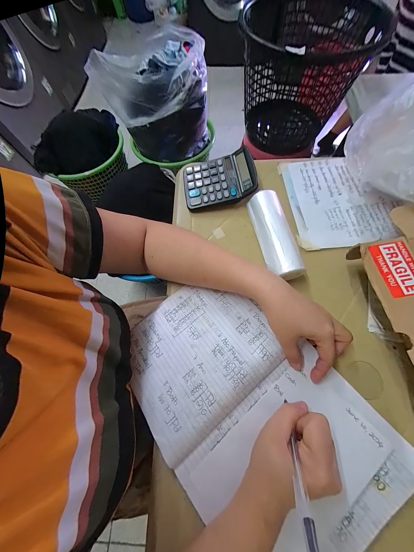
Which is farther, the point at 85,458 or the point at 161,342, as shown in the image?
the point at 161,342

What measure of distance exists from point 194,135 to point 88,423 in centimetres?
113.2

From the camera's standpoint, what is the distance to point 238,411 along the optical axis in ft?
0.867

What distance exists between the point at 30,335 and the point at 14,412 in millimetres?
61

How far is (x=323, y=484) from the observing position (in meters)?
0.175

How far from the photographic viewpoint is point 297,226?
1.205 ft

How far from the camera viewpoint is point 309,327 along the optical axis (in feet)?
0.782

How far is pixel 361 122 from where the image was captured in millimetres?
305

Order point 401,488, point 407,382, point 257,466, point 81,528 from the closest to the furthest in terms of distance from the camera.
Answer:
1. point 81,528
2. point 257,466
3. point 401,488
4. point 407,382

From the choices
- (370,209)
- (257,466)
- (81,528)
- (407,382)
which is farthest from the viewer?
(370,209)

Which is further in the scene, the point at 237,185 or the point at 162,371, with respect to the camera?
the point at 237,185

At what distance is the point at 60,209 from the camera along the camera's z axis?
0.686ft

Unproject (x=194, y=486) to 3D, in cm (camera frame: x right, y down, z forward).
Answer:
(-1.5, 25.9, 23.6)

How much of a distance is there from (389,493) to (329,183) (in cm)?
48.3

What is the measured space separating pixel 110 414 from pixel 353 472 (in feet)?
0.986

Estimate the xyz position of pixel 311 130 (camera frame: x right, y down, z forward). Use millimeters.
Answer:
(413, -572, 753)

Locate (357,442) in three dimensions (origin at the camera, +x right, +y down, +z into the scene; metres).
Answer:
(0.192, 0.213, 0.244)

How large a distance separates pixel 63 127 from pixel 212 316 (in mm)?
1383

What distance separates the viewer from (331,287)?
0.325 metres

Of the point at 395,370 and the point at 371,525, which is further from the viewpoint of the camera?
the point at 395,370

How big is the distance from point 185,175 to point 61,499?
477 millimetres

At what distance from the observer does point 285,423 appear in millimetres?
216

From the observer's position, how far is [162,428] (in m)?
0.256
